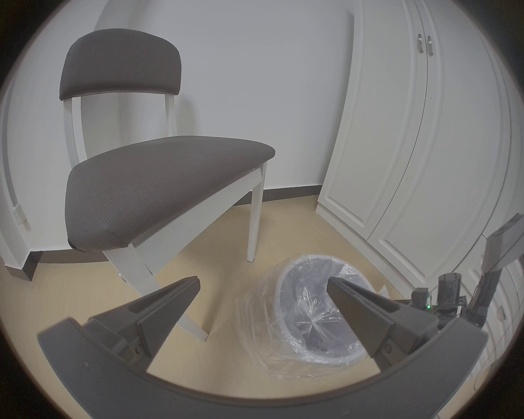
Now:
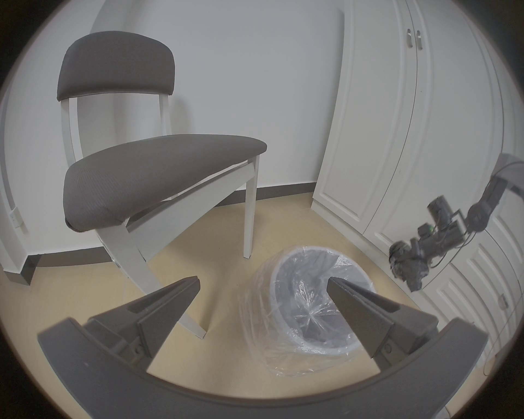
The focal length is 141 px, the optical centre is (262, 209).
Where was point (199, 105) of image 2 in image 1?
[206, 105]
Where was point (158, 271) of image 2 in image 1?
[161, 272]
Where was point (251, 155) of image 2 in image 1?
[259, 163]
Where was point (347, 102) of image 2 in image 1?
[355, 106]
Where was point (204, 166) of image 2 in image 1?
[213, 179]
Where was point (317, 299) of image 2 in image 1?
[320, 306]
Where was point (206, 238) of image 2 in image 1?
[210, 240]
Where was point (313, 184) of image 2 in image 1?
[319, 187]
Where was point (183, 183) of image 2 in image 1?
[191, 198]
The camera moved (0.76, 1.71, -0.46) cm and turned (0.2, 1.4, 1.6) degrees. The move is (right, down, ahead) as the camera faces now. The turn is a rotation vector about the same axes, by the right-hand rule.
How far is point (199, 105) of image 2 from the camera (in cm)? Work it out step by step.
Same point in image 1: (206, 105)
Lens distortion: too large to triangulate
Estimated depth ≈ 51.7 cm
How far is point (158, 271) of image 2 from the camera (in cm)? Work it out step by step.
Same point in image 1: (161, 272)
Lens distortion: too large to triangulate
Estimated depth ≈ 43.6 cm
